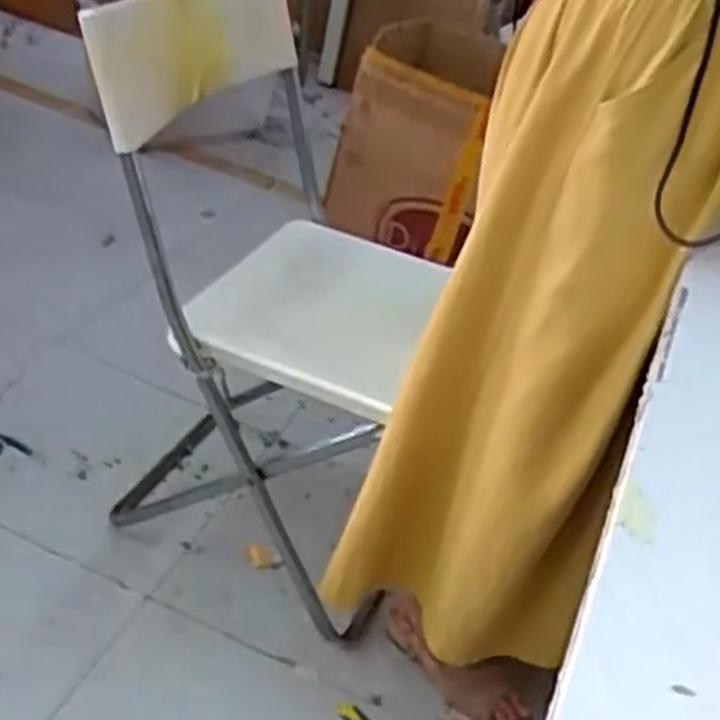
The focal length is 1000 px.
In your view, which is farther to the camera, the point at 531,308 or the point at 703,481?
the point at 531,308

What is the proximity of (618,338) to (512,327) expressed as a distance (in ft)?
0.342

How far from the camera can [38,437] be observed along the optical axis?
152.3 cm

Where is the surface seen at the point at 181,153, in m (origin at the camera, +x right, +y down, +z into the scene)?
(-0.394, -0.449, 2.219)

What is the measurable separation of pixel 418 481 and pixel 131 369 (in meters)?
0.726

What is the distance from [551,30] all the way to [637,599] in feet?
1.849

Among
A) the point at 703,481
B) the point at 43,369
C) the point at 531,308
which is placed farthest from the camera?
the point at 43,369

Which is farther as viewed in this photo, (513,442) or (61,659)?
(61,659)

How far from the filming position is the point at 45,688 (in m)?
1.197

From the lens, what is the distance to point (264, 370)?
1161 mm

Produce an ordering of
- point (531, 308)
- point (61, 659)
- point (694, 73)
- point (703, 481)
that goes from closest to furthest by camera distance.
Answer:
point (703, 481) < point (694, 73) < point (531, 308) < point (61, 659)

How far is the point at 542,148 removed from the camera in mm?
953

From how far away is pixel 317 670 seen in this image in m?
1.304

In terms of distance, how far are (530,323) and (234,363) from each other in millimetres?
344

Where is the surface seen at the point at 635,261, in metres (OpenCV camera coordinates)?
(0.246, -0.086, 0.939)

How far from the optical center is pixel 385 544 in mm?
1178

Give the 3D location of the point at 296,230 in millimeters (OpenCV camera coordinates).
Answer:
(-93, -181, 1446)

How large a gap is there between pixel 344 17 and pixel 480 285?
6.577 feet

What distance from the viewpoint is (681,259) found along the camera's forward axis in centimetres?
92.5

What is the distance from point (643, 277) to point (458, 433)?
0.263 meters

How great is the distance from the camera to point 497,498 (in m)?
1.094

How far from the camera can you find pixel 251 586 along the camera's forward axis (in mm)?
1398
